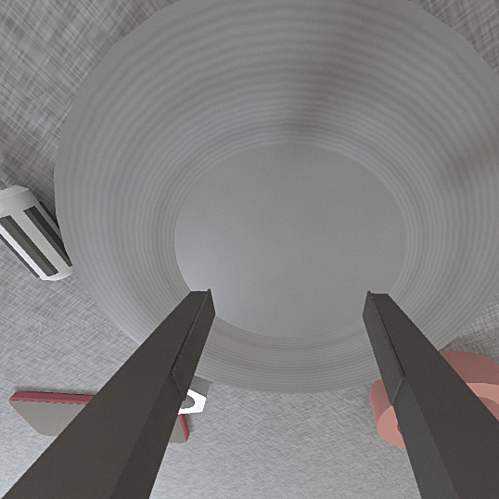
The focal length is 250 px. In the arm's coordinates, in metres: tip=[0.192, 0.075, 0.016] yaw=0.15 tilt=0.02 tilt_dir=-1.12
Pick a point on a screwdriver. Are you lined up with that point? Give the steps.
Screwdriver: at (16, 215)
Where the gripper would land: (289, 248)
Offset right in the image: about -0.124 m
Offset up in the image: about 0.025 m
Image right, in the arm's axes = (cos(yaw), sin(yaw)) = (cos(0.15), sin(0.15)) = (0.989, 0.149)
Image up, in the arm's axes = (-sin(yaw), cos(yaw)) = (-0.149, 0.989)
Move = offset right * image right + offset up * image up = -0.124 * (0.989, 0.149) + 0.025 * (-0.149, 0.989) = (-0.126, 0.006) m
Target = tip + move = (0.192, 0.075) + (-0.126, 0.006) = (0.066, 0.081) m
Distance to move = sqrt((-0.126)^2 + 0.006^2) = 0.126 m
Lined up (within 0.02 m)? 0.126 >= 0.02, so no
